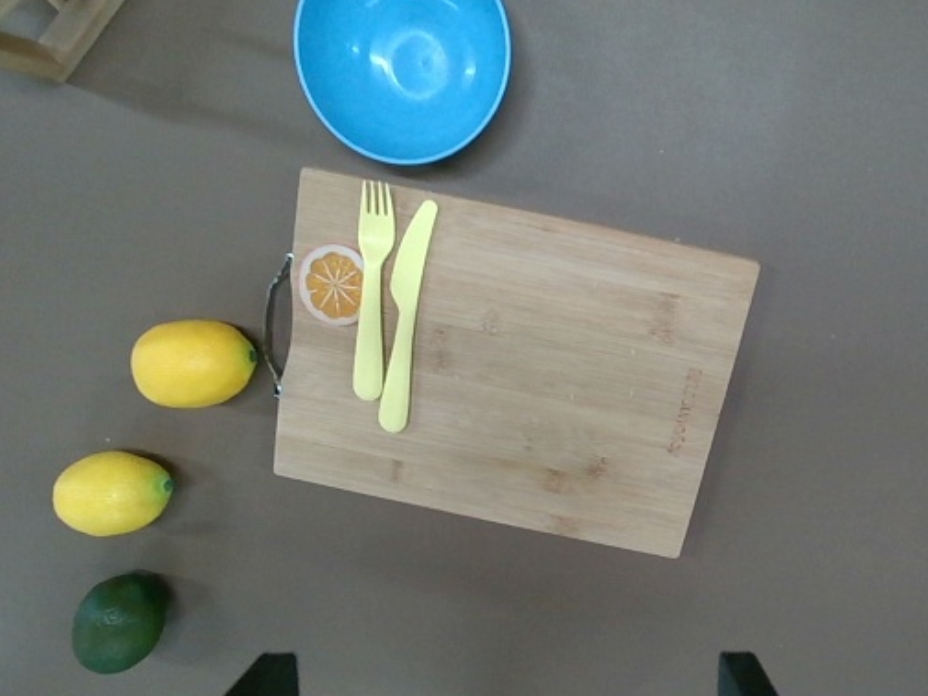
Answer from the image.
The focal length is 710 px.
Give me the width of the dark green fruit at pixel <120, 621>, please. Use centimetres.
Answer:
~6.6 centimetres.
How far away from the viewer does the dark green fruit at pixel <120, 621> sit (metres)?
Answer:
~0.556 metres.
